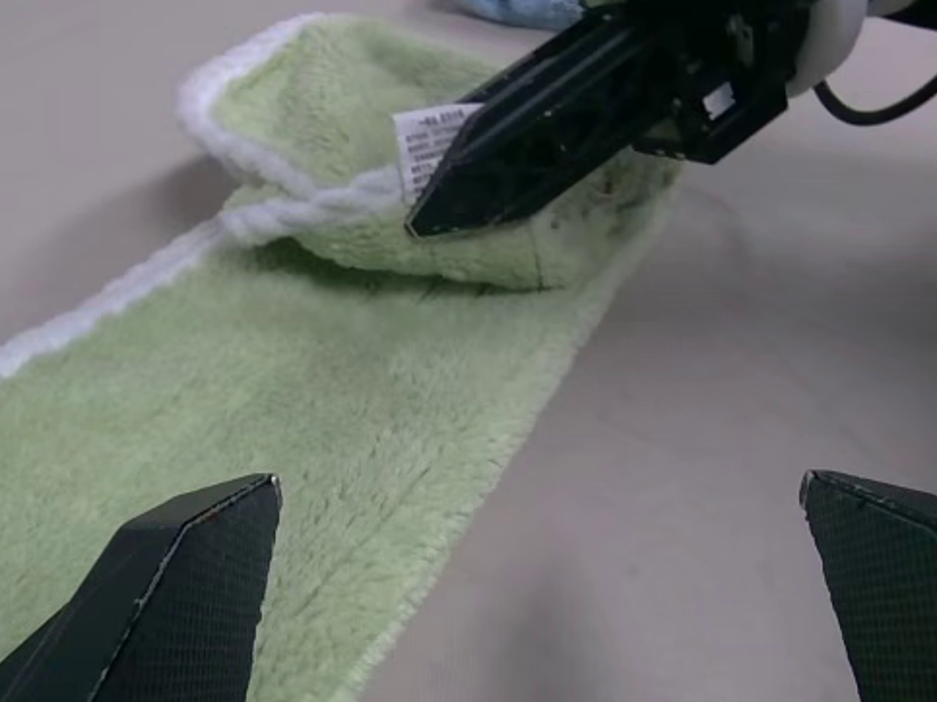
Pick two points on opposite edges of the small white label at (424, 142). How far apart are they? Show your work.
True size ~ 1.4 cm
Edges: (394, 122), (442, 154)
Apparent size = sqrt((442 - 394)**2 + (154 - 122)**2) = 58 px
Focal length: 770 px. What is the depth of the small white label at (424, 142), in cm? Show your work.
Depth = focal length * true size / apparent size = 770 * 1.4 / 58 = 18.6 cm
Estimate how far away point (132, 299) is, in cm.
20.8
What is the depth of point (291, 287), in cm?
21.2
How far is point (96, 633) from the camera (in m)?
0.063
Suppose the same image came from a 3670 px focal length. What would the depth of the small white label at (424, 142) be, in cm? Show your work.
Depth = focal length * true size / apparent size = 3670 * 1.4 / 58 = 88.6 cm
